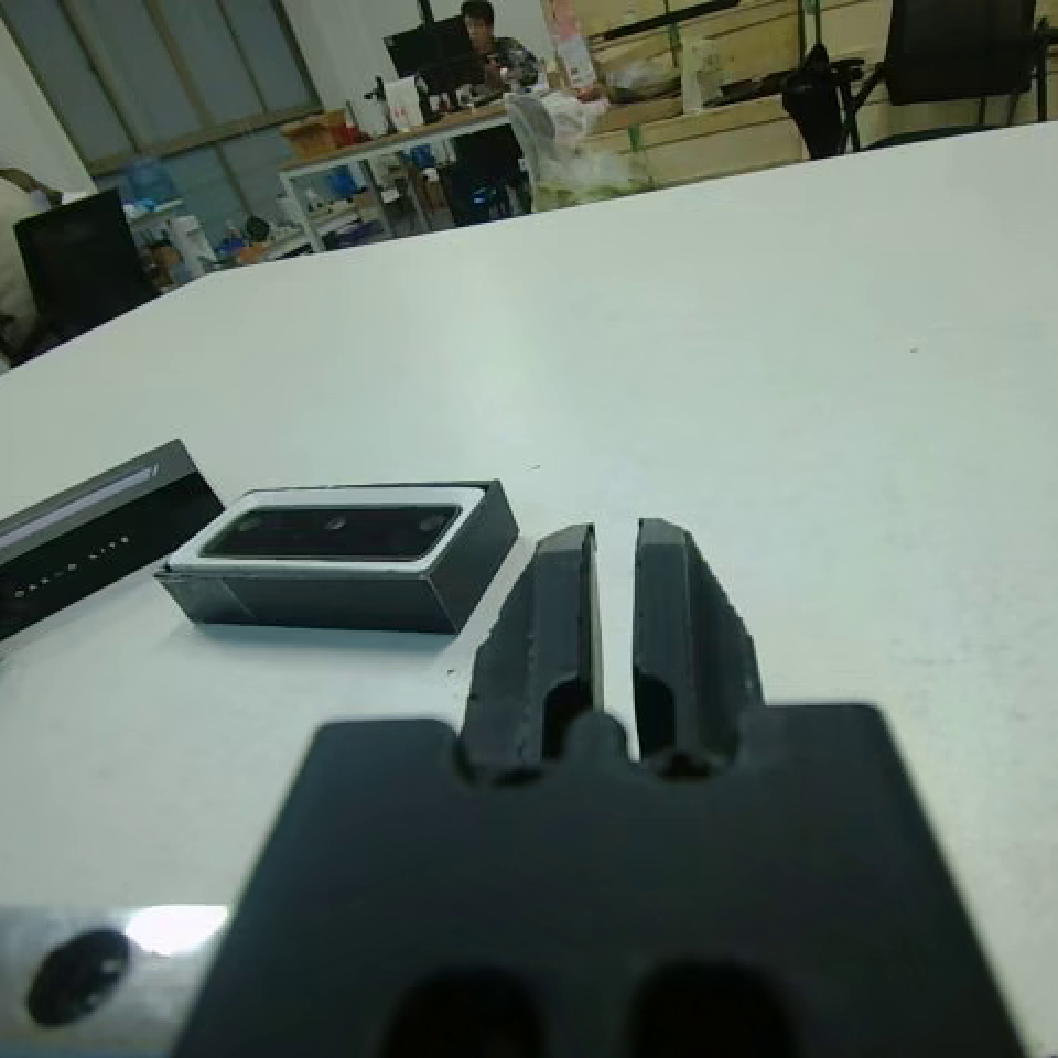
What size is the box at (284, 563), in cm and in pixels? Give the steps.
True size ≈ 11.0 cm
Edges: (161, 568), (503, 556)
Size in the image = √((503 − 161)² + (568 − 556)²) = 342 px
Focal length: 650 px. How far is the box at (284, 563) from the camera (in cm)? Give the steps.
Distance = focal length × true size ÷ size in the image = 650 × 11.0 ÷ 342 = 20.9 cm
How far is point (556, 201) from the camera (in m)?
2.401
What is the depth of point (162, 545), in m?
0.262
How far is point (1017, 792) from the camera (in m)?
0.118
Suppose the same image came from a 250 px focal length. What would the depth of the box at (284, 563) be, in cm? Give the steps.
Distance = focal length × true size ÷ size in the image = 250 × 11.0 ÷ 342 = 8.0 cm
